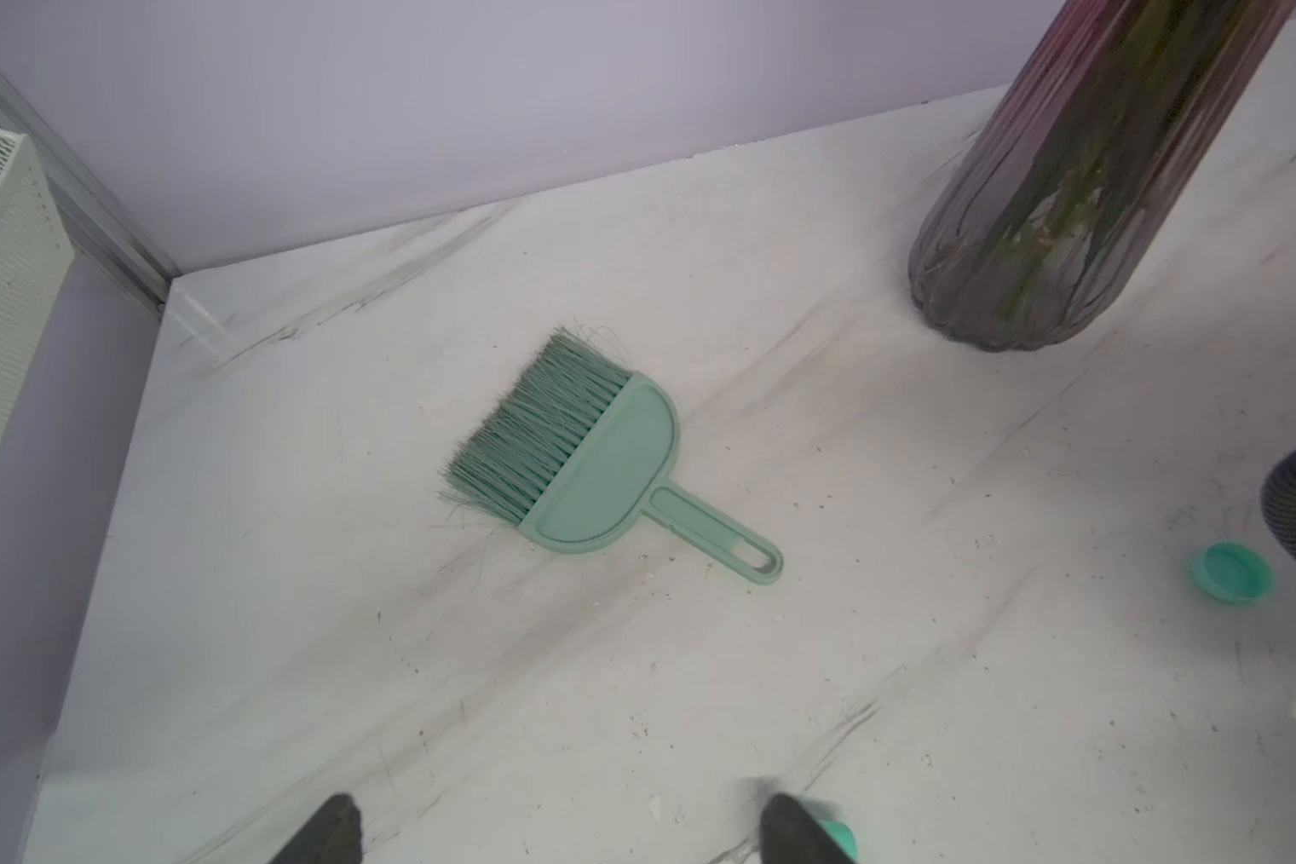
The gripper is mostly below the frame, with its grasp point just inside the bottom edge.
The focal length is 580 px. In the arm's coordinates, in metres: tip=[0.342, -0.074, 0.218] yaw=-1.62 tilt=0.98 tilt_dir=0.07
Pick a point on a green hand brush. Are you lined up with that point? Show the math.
Green hand brush: at (612, 469)
Where the gripper would land if lowered straight down: (644, 836)
Error right in the image ≈ -0.007 m
Error up in the image ≈ 0.179 m
Image right, in the arm's axes = (cos(yaw), sin(yaw)) = (cos(-1.62), sin(-1.62)) = (-0.049, -0.999)
Image up, in the arm's axes = (-sin(yaw), cos(yaw)) = (0.999, -0.049)
Move = error right × image right + error up × image up = -0.007 × (-0.049, -0.999) + 0.179 × (0.999, -0.049) = (0.179, -0.002) m
Target = tip + move = (0.342, -0.074) + (0.179, -0.002) = (0.521, -0.076) m
Distance to move = √(0.179² + (-0.002)²) = 0.179 m
Lined up (within 0.02 m)? 0.179 ≥ 0.02, so no
